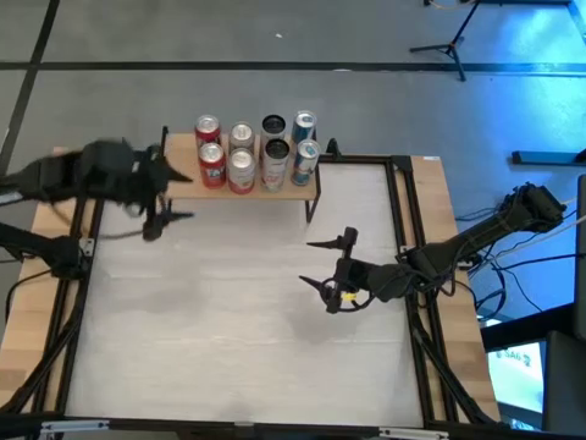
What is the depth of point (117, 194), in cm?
67.4
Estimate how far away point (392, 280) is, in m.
0.69
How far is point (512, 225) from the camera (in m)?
0.70
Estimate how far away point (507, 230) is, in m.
0.70
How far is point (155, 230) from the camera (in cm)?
67.9
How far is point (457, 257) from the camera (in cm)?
72.5
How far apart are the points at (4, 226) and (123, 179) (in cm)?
31.3
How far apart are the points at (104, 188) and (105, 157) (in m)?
0.08
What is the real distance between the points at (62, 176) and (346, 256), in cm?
56.0
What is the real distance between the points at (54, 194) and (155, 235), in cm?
17.4
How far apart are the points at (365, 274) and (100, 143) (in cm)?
54.5
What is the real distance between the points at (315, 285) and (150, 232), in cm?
36.7
